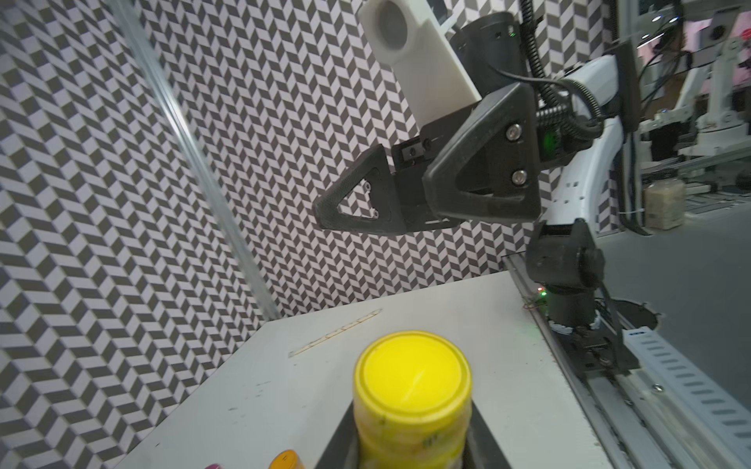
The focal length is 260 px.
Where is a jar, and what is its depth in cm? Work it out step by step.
Pixel: (412, 410)
Opposite edges: (353, 399), (471, 399)
Size in the image = 471 - 353 = 118 px
Real size: about 2.8 cm
Depth = focal length * real size / size in the image = 260 * 2.8 / 118 = 6.2 cm
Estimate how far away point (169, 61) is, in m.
0.63
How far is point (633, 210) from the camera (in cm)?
56.1
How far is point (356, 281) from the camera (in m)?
0.76
